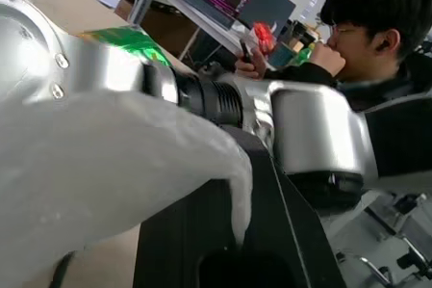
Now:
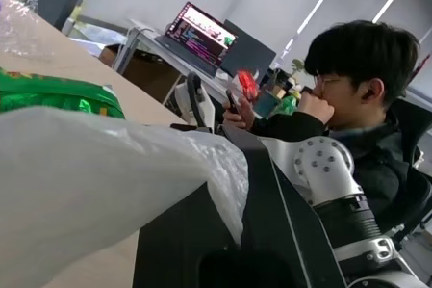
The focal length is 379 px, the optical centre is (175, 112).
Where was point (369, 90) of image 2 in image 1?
[385, 41]
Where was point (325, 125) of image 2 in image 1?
[334, 77]
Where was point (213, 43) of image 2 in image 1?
out of view
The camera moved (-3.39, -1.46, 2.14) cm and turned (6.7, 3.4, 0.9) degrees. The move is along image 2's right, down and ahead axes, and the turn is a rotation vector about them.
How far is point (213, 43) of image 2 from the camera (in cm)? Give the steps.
In image 1: out of view, so can't triangulate
Estimated depth: about 185.8 cm
